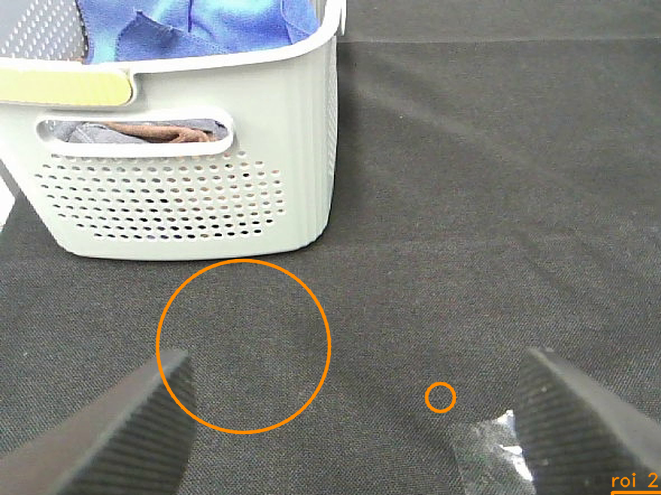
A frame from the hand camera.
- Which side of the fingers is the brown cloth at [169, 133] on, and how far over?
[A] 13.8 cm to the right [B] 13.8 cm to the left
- B
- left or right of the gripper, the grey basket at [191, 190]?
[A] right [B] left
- B
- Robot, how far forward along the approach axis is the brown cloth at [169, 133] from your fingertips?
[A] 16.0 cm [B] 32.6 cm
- B
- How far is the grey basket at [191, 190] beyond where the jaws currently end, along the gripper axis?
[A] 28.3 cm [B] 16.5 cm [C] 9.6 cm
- A
